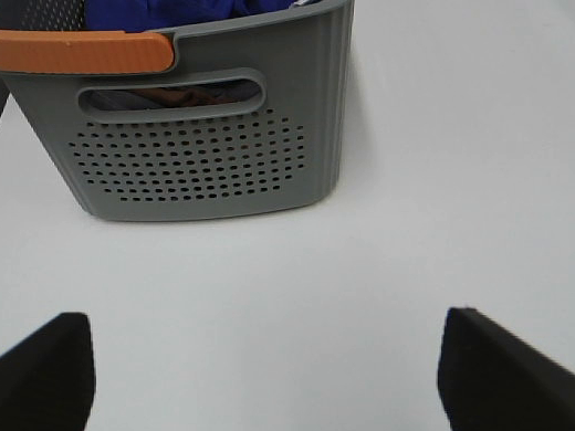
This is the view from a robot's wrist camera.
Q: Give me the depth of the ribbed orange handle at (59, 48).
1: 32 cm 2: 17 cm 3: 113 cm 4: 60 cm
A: 1
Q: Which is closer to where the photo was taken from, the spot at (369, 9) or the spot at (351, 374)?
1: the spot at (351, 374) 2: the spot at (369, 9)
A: 1
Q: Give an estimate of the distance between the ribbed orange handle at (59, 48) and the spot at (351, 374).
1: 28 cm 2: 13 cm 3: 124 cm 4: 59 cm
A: 1
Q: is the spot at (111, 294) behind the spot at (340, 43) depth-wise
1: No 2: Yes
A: 2
